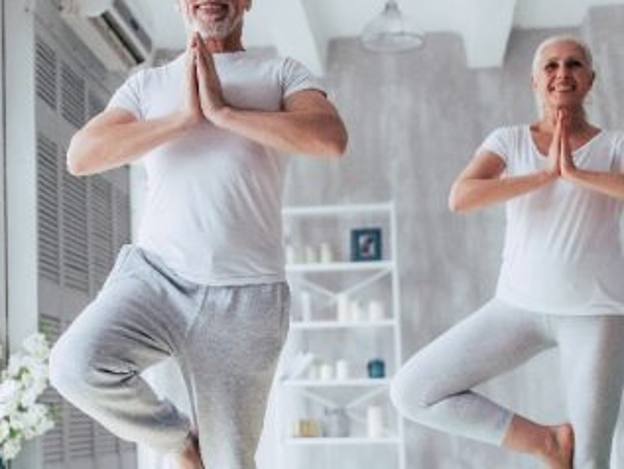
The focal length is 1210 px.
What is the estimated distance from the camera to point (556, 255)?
3.08 m

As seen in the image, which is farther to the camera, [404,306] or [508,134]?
[404,306]

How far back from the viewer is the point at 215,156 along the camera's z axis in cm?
242

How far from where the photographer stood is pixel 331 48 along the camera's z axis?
26.5ft

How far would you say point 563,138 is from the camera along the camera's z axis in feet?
10.1

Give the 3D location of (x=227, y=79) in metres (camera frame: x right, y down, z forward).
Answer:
(-0.17, -0.31, 2.47)

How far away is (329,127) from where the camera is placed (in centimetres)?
238

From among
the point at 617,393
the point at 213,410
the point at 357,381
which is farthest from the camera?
the point at 357,381

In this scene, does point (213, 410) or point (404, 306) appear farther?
point (404, 306)

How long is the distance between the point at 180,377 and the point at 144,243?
0.99 ft

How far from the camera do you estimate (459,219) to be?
25.6ft

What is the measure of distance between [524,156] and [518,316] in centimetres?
43

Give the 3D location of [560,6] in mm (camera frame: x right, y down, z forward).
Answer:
(1516, -1391, 7647)

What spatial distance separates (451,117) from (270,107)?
5583 mm

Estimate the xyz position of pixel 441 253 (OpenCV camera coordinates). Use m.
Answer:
(0.83, 0.12, 7.82)

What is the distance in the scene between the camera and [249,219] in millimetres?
2395

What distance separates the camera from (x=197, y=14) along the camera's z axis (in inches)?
98.6

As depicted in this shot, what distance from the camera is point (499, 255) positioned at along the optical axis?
7.81m

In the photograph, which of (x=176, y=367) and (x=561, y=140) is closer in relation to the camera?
(x=176, y=367)

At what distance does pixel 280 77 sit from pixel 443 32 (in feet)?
18.6

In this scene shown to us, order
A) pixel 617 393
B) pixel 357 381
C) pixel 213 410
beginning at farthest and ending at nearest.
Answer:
pixel 357 381, pixel 617 393, pixel 213 410

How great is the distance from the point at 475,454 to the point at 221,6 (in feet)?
18.2

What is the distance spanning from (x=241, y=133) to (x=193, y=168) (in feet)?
0.50
